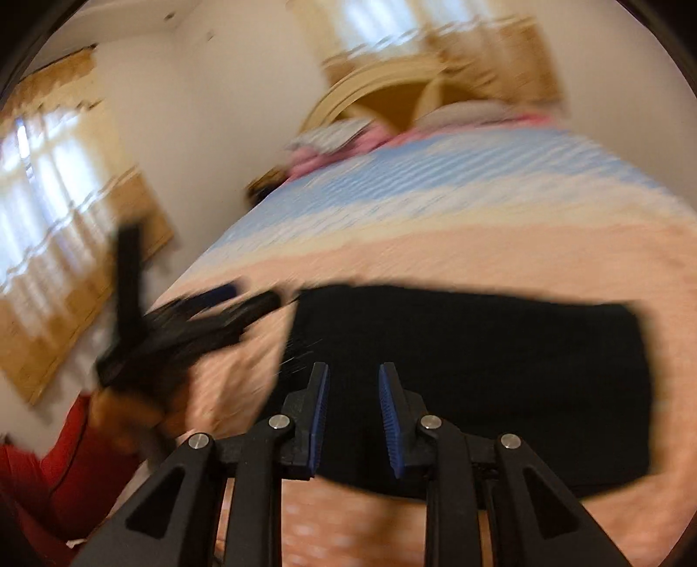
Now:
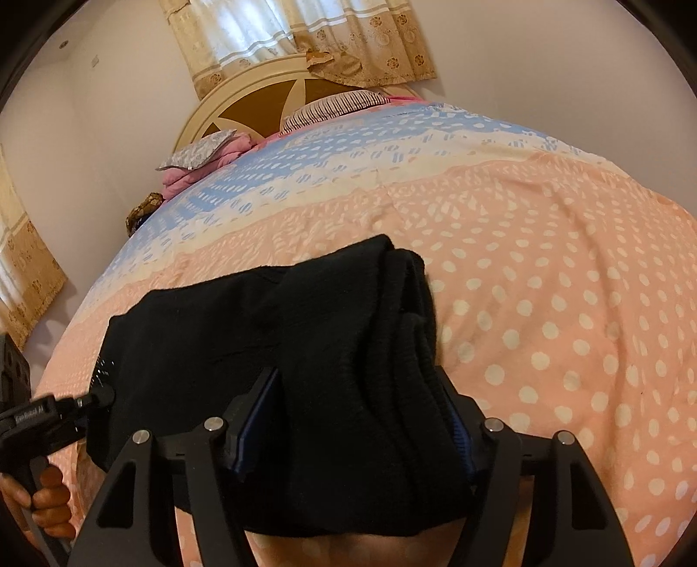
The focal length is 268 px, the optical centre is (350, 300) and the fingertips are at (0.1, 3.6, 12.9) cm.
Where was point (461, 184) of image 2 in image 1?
[626, 246]
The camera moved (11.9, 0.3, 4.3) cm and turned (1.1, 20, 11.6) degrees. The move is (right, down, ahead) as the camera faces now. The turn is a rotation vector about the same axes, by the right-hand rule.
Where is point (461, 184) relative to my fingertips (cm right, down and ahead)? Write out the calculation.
Same point in image 1: (626, 246)
Lens distortion: too large to triangulate
Estimated depth ≈ 25.0 cm
Right of the camera ≈ 11.9 cm
Down from the camera ≈ -12.4 cm
Offset = (right, down, depth) − fingertips = (11.9, -12.4, 25.0) − (0.1, 3.6, 12.9) = (11.8, -16.0, 12.1) cm
If I closed now, would that point be between the fingertips? no
